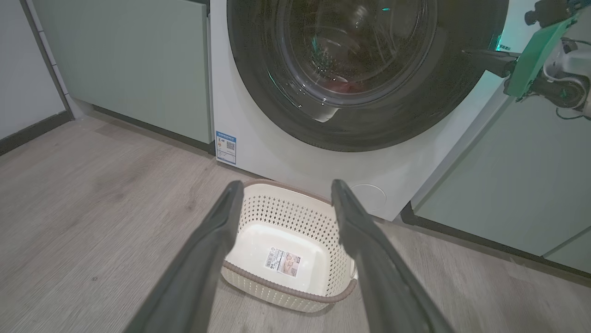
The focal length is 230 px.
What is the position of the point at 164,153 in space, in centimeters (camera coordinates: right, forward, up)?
(-45.9, 80.1, 1.8)

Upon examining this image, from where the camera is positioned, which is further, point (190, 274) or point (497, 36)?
point (497, 36)

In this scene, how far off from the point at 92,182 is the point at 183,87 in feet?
1.321

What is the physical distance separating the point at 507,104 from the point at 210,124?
0.716 meters

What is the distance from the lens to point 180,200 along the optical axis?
0.666 m

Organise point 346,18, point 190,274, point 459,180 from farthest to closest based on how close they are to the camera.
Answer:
point 459,180
point 346,18
point 190,274

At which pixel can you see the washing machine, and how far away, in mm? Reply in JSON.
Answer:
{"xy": [277, 153], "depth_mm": 669}

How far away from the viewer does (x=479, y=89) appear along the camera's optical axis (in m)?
0.417

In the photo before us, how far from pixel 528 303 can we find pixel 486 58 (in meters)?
0.731

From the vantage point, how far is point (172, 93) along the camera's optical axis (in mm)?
645

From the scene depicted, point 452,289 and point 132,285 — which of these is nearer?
point 132,285

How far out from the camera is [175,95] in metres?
0.649

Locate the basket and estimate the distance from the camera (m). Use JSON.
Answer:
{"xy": [286, 288], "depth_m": 0.377}

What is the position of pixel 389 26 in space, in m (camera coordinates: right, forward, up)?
(0.178, 0.419, 0.247)

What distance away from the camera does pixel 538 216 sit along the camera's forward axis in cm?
55.2

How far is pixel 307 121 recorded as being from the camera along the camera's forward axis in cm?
53.8

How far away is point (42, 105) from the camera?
0.749 meters

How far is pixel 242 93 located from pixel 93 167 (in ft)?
1.830

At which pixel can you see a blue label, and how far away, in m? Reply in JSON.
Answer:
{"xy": [226, 147], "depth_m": 0.720}

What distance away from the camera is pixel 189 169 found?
762 millimetres
